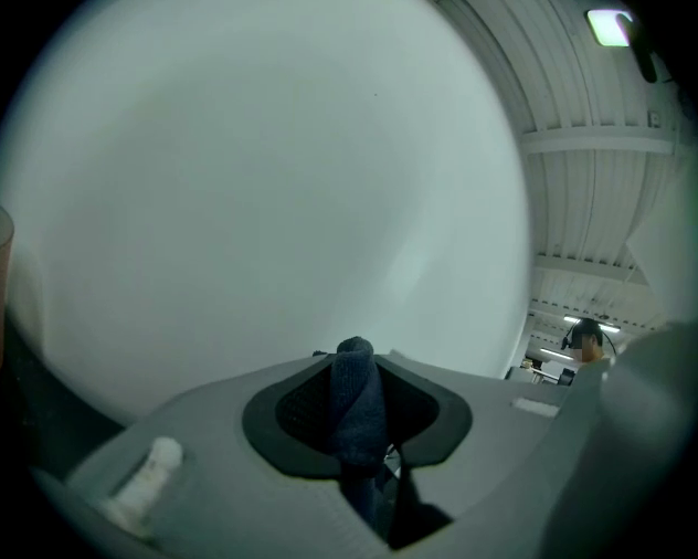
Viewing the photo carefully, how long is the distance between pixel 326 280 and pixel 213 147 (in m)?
0.116

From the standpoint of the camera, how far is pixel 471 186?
0.237 m

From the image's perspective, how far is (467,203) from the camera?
0.765 feet

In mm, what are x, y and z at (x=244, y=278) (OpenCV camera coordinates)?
(-64, 0, 93)

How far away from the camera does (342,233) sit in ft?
0.405

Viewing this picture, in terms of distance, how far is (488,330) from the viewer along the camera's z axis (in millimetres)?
393

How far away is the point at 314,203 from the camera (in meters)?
0.108

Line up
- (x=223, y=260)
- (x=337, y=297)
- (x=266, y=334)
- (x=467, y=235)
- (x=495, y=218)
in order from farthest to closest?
(x=495, y=218), (x=467, y=235), (x=337, y=297), (x=266, y=334), (x=223, y=260)

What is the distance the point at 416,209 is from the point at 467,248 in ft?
0.502

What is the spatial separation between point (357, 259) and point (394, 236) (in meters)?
0.047

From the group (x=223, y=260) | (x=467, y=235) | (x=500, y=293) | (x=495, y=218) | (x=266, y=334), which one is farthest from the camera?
(x=500, y=293)

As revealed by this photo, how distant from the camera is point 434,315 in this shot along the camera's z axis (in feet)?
0.701

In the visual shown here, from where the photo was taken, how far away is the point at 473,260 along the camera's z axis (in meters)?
0.264

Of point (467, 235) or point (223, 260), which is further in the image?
point (467, 235)

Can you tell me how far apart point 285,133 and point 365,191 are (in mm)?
74

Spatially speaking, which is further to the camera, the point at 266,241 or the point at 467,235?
the point at 467,235

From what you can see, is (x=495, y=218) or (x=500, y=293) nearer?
(x=495, y=218)

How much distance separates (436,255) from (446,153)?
0.157m

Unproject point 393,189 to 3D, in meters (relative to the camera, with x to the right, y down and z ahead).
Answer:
(0.042, -0.085, 0.143)

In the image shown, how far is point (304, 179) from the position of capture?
10.1 cm

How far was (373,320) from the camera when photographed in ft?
0.508

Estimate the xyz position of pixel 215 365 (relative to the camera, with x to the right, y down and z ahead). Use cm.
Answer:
(-9.0, 5.9, 8.9)
